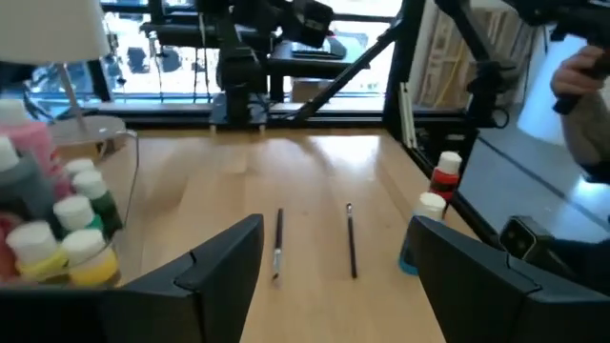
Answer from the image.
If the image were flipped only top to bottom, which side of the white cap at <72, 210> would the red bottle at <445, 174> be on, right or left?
right
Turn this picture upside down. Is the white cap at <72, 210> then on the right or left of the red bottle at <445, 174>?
right
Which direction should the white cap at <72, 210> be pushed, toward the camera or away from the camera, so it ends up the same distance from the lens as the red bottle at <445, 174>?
away from the camera
